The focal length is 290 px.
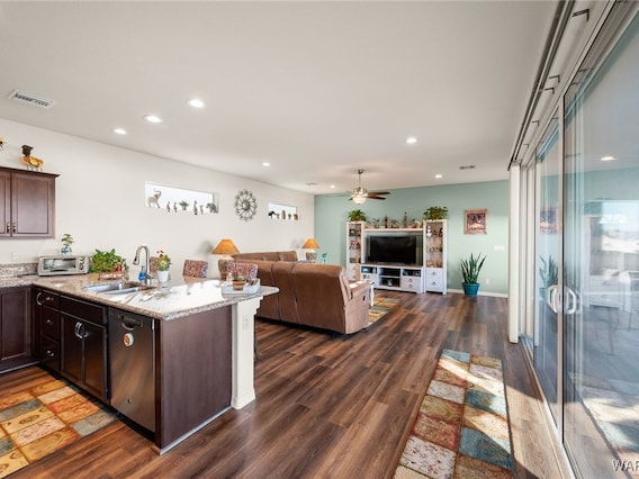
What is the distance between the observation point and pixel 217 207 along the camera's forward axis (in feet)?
19.5

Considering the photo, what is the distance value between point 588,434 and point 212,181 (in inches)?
236

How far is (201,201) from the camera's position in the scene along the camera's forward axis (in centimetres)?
574

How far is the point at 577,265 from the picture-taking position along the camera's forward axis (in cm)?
178

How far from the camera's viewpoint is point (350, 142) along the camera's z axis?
13.3 ft

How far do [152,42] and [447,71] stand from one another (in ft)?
7.28

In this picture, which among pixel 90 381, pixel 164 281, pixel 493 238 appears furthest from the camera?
pixel 493 238

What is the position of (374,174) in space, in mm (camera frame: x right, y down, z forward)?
(1153, -1377, 6138)

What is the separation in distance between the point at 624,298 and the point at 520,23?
1.70 m

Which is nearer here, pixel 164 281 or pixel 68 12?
pixel 68 12

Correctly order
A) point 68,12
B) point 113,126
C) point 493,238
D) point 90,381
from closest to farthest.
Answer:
point 68,12 < point 90,381 < point 113,126 < point 493,238

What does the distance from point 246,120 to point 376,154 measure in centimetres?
219

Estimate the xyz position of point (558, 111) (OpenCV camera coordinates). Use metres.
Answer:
(1.77, -0.95, 2.17)

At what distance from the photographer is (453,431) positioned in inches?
83.6

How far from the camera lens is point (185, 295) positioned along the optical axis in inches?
94.0

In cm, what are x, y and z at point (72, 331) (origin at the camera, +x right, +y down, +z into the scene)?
(-220, 82, 252)

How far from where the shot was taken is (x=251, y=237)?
22.5 ft

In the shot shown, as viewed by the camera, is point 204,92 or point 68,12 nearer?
point 68,12

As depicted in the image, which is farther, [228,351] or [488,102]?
[488,102]

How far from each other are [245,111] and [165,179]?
2.67 metres

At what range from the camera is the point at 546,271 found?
2.78 metres

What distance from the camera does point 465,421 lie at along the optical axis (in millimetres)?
2236

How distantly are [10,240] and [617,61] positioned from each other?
5.43 metres
